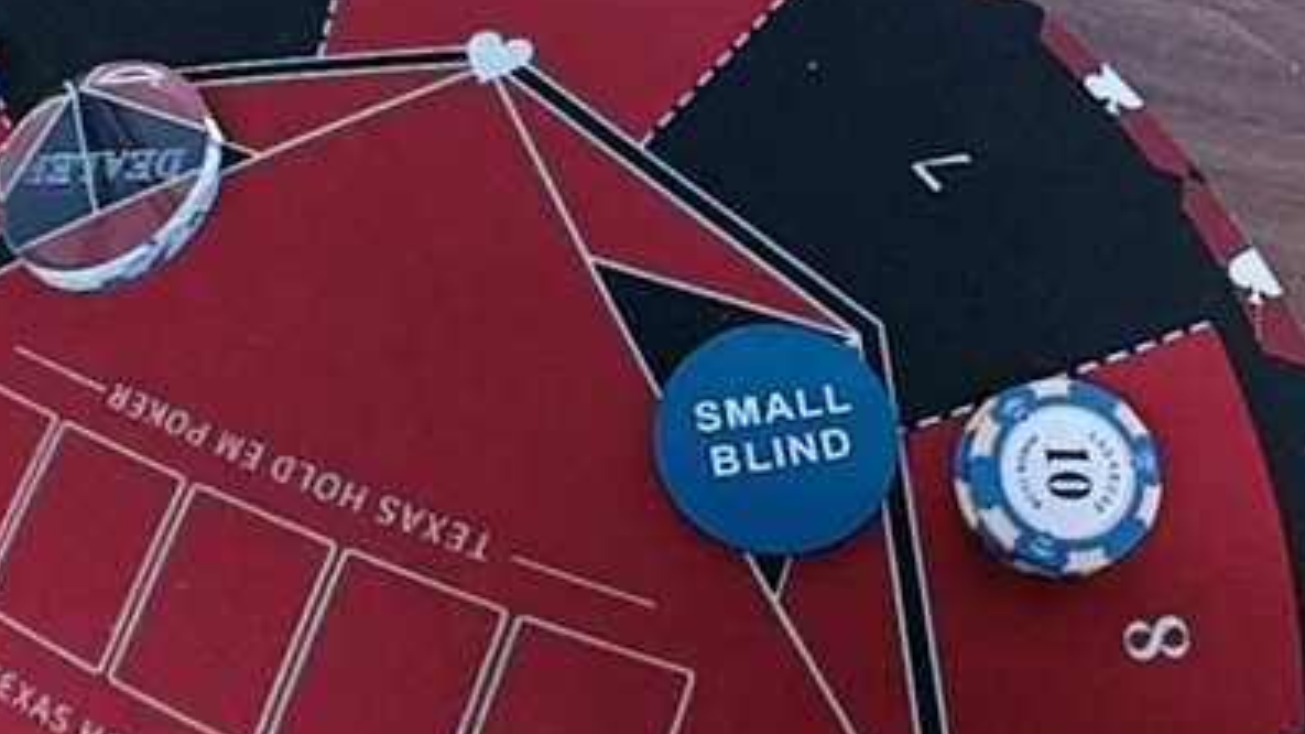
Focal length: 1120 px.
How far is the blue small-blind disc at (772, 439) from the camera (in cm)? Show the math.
Physical size ~ 4.8 cm
Edges: (655, 439), (900, 439)
Size in pixels = 900 - 655 = 245 px
Distance from the camera = focal length * physical size / size in pixels = 1120 * 4.8 / 245 = 21.9 cm
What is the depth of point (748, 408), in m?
0.221
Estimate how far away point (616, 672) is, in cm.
19.6
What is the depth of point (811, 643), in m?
0.202
